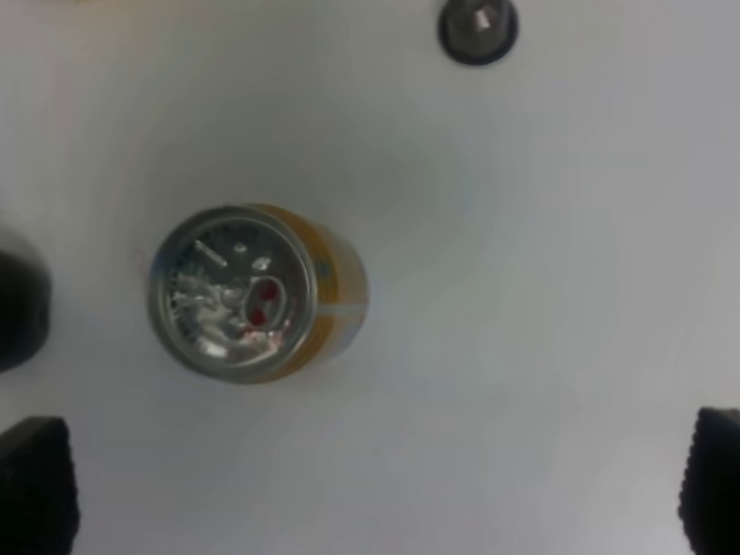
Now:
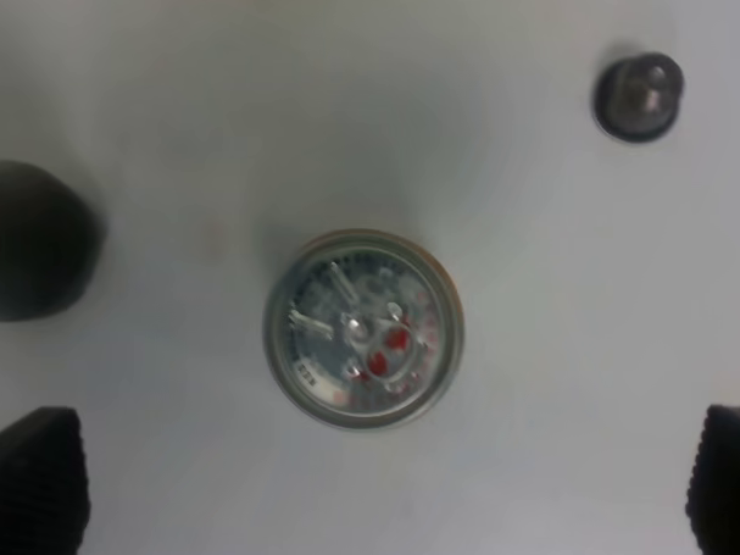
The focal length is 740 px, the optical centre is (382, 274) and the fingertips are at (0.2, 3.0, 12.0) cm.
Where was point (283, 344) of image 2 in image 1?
[171, 321]
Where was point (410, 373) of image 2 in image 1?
[285, 317]
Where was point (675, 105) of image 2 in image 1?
[511, 19]
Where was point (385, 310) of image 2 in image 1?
[252, 268]
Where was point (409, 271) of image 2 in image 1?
[261, 228]
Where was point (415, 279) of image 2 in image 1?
[268, 234]
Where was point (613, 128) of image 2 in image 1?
[462, 56]
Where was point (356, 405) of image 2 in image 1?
[246, 357]
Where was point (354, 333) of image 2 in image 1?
[230, 296]
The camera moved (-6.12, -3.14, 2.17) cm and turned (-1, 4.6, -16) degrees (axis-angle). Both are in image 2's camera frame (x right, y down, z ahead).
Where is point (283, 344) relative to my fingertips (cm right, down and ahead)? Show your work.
Same point in image 1: (171, 321)
Lens distortion: small
Corrected for the turn = (171, 321) rotated by (1, -4.6, 16) degrees = (103, 239)
Shift in x = 103 − 283 = -180 px
Pixels from centre = 103 − 382 = -279 px
Depth = (focal length × move right − pixels from centre × move ahead) / shift = (740 × (-6.12) − (-279) × 2.17) / (-180) = (-4528.8 − (-605.43)) / (-180) = -3923.37 / (-180) = 21.8 cm
Right of the camera = (x − centre x) × depth / focal length = (283 − 382) × 21.8 / 740 = -2.9 cm
Down from the camera = (y − centre y) × depth / focal length = (344 − 274) × 21.8 / 740 = 2.1 cm
Offset = (right, down, depth) − fingertips = (-2.9, 2.1, 21.8) − (0.2, 3.0, 12.0) = (-3.1, -0.9, 9.8) cm
Between the fingers? no
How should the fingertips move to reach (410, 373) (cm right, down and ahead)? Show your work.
Same point in image 1: (285, 317)
Lens distortion: small
Corrected for the turn = (285, 317) rotated by (1, -4.6, 16) degrees = (218, 268)
Shift in x = 218 − 410 = -192 px
Pixels from centre = 218 − 382 = -164 px
Depth = (focal length × move right − pixels from centre × move ahead) / shift = (740 × (-6.12) − (-164) × 2.17) / (-192) = (-4528.8 − (-355.88)) / (-192) = -4172.92 / (-192) = 21.7 cm
Right of the camera = (x − centre x) × depth / focal length = (410 − 382) × 21.7 / 740 = 0.8 cm
Down from the camera = (y − centre y) × depth / focal length = (373 − 274) × 21.7 / 740 = 2.9 cm
Offset = (right, down, depth) − fingertips = (0.8, 2.9, 21.7) − (0.2, 3.0, 12.0) = (0.6, -0.1, 9.7) cm
Between the fingers? no
